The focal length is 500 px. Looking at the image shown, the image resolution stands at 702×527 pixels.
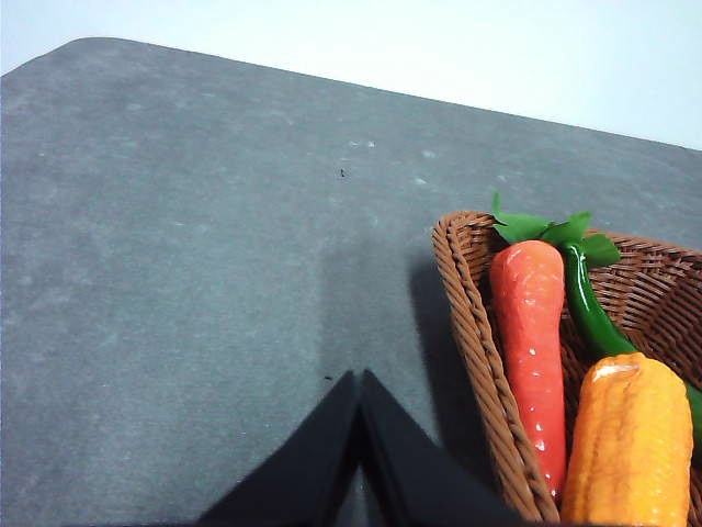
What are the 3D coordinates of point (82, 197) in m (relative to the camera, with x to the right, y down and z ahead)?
(-0.203, -0.047, 0.361)

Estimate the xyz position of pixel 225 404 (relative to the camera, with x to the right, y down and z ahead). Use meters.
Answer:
(-0.069, 0.070, 0.246)

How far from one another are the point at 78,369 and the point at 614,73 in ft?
2.443

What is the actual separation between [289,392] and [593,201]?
0.422 meters

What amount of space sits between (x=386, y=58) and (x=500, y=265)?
49.1 centimetres

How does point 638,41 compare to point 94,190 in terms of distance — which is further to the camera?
point 638,41

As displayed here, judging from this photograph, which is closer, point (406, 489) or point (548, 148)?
point (406, 489)

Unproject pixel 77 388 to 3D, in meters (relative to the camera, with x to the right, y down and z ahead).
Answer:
(-0.136, 0.059, 0.237)

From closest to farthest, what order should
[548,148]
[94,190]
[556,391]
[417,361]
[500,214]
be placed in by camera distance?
[556,391] → [417,361] → [500,214] → [94,190] → [548,148]

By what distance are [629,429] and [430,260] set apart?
0.660ft

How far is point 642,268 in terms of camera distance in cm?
33.6

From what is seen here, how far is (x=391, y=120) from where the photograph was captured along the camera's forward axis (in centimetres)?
62.3

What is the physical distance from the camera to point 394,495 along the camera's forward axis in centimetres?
7.5

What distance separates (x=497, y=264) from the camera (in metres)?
0.294

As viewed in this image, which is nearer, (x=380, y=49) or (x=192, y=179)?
(x=192, y=179)

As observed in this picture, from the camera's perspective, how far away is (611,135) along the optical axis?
75.8 centimetres

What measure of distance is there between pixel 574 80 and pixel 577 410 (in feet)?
1.926

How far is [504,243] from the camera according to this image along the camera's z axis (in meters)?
0.314

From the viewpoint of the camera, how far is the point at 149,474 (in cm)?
21.1

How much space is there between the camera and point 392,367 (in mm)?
288

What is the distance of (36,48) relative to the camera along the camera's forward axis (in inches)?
26.45

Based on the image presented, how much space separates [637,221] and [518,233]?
287 millimetres

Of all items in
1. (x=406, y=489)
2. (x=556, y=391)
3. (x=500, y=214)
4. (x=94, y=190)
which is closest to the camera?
(x=406, y=489)
